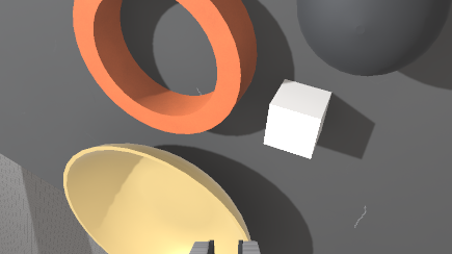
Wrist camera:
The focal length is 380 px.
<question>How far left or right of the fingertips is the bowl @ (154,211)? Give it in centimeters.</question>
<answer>Maybe 8 cm left.</answer>
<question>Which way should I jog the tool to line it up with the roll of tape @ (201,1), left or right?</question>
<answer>Left for the roll of tape @ (201,1).</answer>
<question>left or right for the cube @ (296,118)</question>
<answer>I'd say right.</answer>
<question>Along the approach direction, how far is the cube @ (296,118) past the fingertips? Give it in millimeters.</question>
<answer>Roughly 73 mm.</answer>
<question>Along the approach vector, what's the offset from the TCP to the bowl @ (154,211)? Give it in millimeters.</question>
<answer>Something like 163 mm.</answer>
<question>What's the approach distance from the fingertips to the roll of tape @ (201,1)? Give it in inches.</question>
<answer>Roughly 3 in.</answer>
